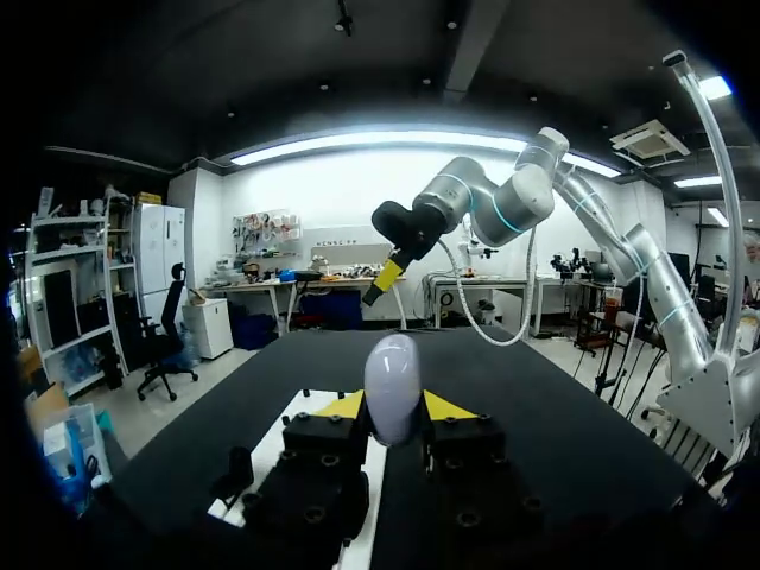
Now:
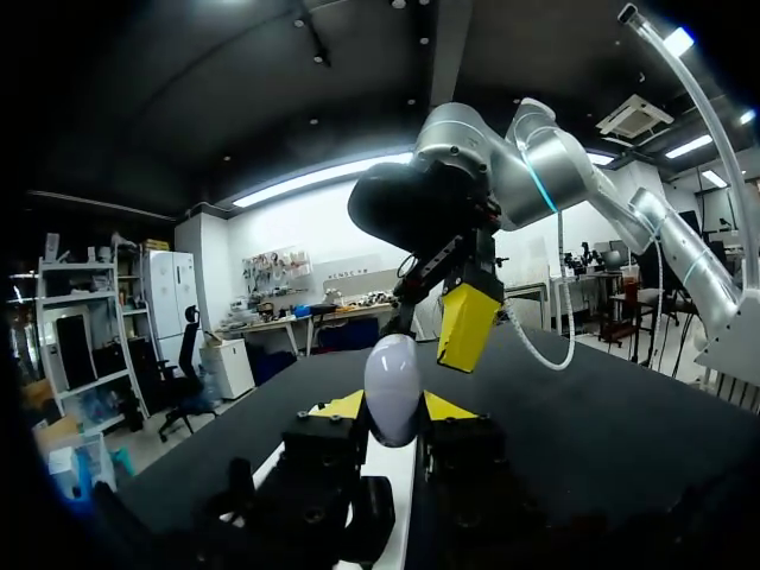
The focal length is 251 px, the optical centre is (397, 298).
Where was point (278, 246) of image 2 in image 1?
[271, 207]
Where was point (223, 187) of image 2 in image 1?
[223, 143]
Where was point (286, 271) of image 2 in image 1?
[276, 233]
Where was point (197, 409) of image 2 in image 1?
[176, 368]
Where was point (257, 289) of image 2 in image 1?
[244, 248]
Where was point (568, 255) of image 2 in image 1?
[556, 258]
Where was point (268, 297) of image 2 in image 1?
[255, 258]
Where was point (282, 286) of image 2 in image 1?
[269, 248]
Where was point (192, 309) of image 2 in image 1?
[180, 266]
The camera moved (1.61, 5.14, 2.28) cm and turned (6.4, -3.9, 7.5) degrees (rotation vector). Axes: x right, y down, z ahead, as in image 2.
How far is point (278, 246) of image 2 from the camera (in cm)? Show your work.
Same point in image 1: (271, 207)
Lens distortion: too large to triangulate
Estimated depth ≈ 325.0 cm
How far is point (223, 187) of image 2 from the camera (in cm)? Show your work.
Same point in image 1: (223, 143)
Lens distortion: too large to triangulate
Estimated depth ≈ 282.4 cm
